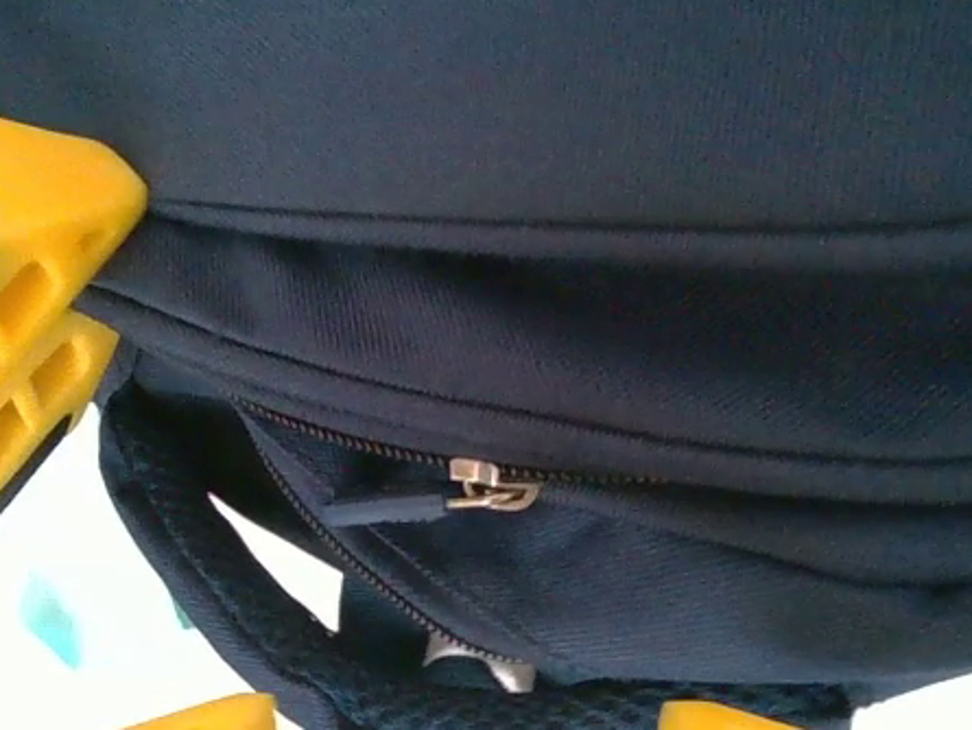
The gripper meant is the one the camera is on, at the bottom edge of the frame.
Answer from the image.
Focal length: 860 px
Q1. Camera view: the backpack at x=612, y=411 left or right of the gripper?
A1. right

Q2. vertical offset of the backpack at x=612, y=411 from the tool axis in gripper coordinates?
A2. up 0.8 inches

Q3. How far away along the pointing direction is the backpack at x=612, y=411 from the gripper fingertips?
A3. 1.4 inches

